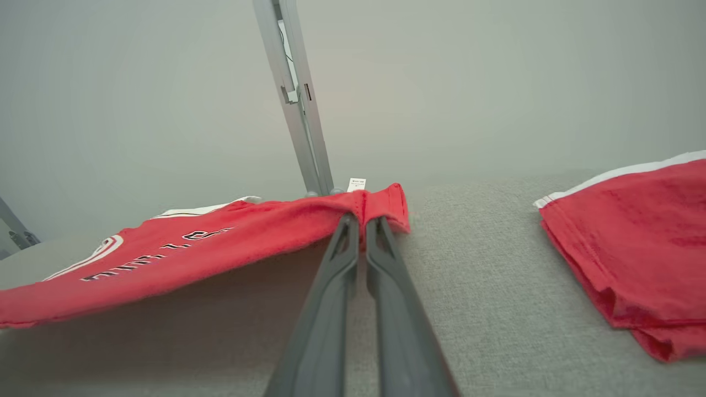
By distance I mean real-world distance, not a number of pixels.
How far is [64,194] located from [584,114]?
55.75 inches

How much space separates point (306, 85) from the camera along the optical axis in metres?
0.603

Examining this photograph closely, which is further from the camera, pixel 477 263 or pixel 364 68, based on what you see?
pixel 364 68

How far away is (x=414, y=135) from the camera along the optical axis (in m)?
0.642

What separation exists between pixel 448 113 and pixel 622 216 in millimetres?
442

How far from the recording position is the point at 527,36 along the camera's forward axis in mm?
532

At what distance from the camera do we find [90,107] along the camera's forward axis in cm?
64.9

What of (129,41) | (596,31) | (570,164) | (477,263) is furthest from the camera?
(570,164)

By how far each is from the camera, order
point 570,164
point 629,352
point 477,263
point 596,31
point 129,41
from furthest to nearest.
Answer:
1. point 570,164
2. point 129,41
3. point 596,31
4. point 477,263
5. point 629,352

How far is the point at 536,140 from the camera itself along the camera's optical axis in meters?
0.629

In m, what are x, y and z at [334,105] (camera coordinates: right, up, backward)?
(-0.036, 0.205, -0.620)

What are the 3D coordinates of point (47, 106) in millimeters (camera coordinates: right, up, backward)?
(-766, 224, -650)

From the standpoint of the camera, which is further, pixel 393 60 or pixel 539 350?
pixel 393 60

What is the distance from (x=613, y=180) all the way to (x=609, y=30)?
50.1 cm

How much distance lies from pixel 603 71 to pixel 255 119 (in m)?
0.771

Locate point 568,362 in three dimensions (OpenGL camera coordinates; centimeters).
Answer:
(13.8, -10.6, -16.4)

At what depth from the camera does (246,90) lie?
61.3cm

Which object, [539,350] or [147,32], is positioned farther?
[147,32]

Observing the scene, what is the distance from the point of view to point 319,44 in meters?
0.563

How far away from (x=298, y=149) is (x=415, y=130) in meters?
0.286

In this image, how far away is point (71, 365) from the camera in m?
0.214

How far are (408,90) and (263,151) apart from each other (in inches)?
14.72

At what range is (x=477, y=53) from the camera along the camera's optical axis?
21.75 inches
